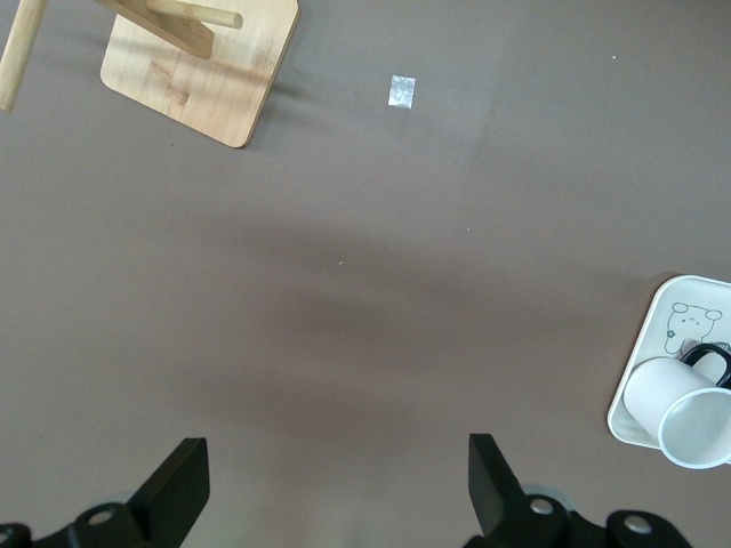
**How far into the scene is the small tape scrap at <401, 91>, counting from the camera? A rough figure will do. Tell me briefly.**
452 millimetres.

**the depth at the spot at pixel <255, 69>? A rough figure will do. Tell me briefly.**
Roughly 443 millimetres from the viewpoint.

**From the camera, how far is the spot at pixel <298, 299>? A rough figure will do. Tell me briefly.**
Maybe 511 millimetres.

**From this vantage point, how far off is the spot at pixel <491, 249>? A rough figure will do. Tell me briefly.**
492 millimetres, roughly.

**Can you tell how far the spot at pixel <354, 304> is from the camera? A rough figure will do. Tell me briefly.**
Maybe 511 millimetres.

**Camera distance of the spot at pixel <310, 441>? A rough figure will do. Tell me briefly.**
Roughly 559 millimetres from the viewpoint.

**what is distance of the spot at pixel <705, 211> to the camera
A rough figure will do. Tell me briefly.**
Somewhere near 477 millimetres.

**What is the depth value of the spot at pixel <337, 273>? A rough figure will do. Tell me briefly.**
It's about 502 millimetres away.

